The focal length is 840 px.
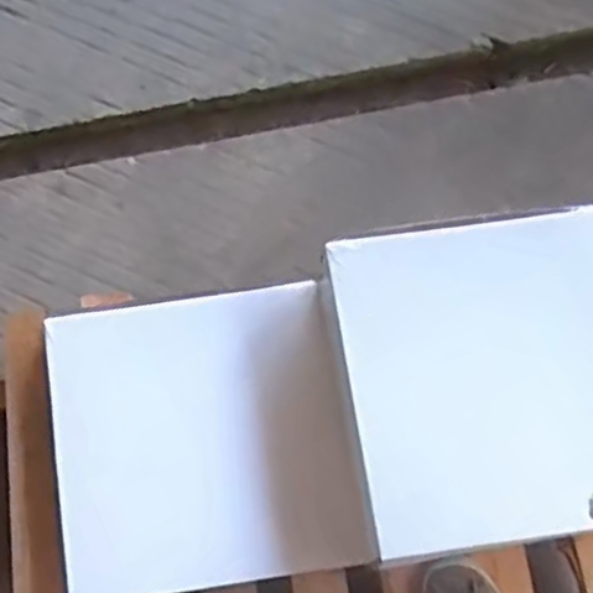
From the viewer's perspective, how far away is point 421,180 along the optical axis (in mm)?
1171

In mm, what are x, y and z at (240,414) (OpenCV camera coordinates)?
(-62, 130, 921)

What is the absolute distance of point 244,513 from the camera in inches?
34.96

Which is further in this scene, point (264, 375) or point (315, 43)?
point (315, 43)

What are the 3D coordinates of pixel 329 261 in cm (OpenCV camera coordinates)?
(3.3, -3.5, 85.0)

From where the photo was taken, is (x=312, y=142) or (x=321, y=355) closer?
(x=321, y=355)

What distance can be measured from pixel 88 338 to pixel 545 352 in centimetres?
49.2

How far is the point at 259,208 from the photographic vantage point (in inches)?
44.93

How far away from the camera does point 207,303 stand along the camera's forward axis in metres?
0.943

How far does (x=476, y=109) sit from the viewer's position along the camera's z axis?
3.956 ft

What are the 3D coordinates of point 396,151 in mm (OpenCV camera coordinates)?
(137, -200, 1173)

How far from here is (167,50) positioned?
3.945 ft

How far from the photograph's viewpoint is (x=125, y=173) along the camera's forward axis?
1132mm

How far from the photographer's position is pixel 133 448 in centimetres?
91.3

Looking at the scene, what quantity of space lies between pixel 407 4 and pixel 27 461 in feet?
2.808

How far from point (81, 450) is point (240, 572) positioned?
220 mm

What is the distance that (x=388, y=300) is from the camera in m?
0.869

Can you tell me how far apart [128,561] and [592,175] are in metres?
0.807

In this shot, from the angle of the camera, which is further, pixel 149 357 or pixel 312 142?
pixel 312 142

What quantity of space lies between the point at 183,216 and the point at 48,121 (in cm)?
24.1

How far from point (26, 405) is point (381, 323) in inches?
16.38
